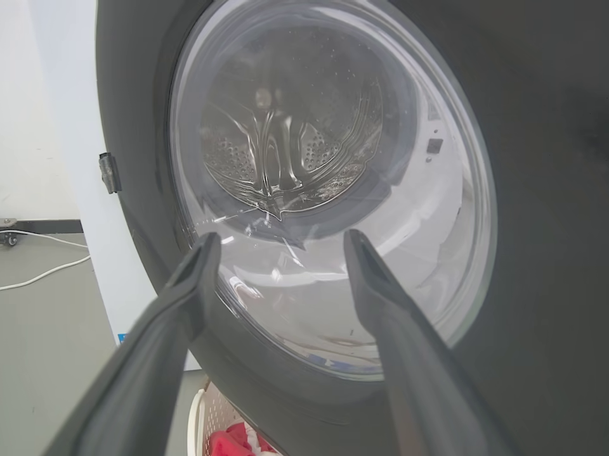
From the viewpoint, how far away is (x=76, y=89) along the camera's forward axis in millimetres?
328

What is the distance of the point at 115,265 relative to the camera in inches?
17.90

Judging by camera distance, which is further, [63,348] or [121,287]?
[63,348]

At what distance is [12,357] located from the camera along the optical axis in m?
0.62

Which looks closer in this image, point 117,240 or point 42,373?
point 117,240

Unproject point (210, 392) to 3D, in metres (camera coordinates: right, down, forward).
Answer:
(-0.142, 0.249, 0.464)

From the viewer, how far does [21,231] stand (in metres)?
0.97

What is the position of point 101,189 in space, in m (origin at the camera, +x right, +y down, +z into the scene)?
(-0.263, -0.050, 0.389)

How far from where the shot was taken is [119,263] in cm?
45.5

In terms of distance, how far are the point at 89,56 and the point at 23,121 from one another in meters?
0.77

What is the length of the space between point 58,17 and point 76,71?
0.173 ft

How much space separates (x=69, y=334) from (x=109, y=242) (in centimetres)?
42.9

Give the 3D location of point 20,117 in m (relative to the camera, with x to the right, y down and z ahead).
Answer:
(-0.802, -0.312, 0.814)

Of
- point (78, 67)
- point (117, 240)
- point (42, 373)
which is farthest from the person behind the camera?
point (42, 373)

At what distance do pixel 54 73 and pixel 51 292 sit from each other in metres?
0.71

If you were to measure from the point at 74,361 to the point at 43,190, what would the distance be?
0.61 meters

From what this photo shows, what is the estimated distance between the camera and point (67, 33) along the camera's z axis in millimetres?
301

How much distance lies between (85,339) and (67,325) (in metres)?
0.07

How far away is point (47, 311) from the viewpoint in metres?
0.74

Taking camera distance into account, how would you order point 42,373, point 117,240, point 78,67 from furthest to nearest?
point 42,373
point 117,240
point 78,67

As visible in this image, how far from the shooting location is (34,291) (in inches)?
31.09

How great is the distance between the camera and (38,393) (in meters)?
0.57

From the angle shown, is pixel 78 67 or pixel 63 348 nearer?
pixel 78 67
